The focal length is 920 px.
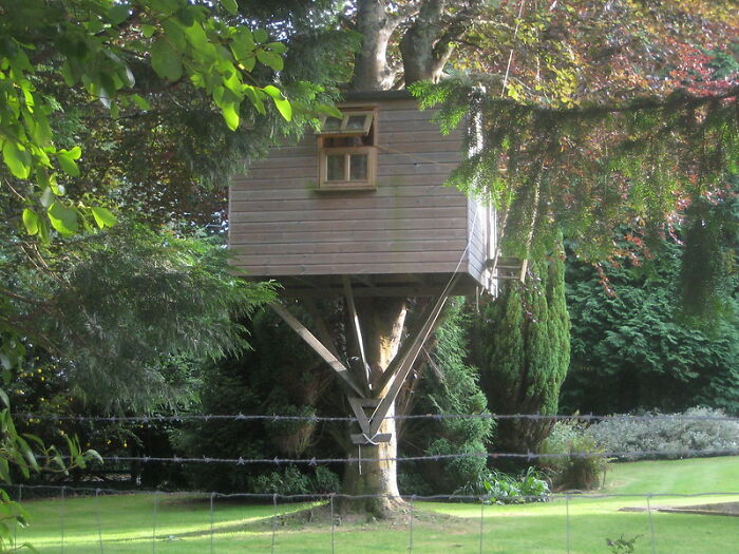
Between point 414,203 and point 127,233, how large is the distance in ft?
15.6

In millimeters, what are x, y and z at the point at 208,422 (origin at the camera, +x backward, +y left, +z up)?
(-13992, 2455, -2221)

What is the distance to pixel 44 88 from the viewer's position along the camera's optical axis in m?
6.67

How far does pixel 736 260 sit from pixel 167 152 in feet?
23.9

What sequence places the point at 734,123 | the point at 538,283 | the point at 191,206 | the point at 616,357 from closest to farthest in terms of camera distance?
the point at 734,123 → the point at 191,206 → the point at 538,283 → the point at 616,357

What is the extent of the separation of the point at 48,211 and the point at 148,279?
136 inches

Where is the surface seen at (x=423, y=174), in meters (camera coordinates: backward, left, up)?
(-10.82, -0.64, 1.21)

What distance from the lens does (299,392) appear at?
14.2m

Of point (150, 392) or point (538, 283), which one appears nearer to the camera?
point (150, 392)

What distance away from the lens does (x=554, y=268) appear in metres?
17.1

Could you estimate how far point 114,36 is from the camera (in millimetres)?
3268

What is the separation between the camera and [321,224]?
36.0 feet

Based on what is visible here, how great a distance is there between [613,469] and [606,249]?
13.0 m

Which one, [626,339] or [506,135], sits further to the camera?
[626,339]

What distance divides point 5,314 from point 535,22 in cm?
950

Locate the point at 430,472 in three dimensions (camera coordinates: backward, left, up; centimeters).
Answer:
(-1520, -101, -323)

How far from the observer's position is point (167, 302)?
630cm

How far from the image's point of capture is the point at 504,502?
1354cm

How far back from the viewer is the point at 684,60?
13.8 meters

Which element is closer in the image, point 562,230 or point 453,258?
point 562,230

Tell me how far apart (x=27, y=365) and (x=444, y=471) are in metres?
6.67

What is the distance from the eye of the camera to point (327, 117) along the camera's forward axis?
36.0 ft

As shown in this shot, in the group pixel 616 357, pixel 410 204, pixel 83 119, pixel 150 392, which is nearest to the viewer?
pixel 150 392
